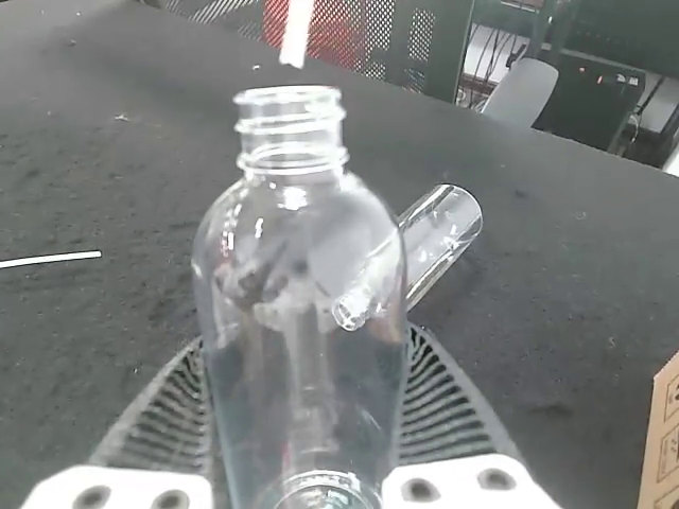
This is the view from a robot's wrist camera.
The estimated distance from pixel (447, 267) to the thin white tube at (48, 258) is 230 millimetres.
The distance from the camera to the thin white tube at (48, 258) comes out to 277 millimetres.
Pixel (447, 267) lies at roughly 280 millimetres from the camera.
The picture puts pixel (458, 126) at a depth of 392 millimetres.
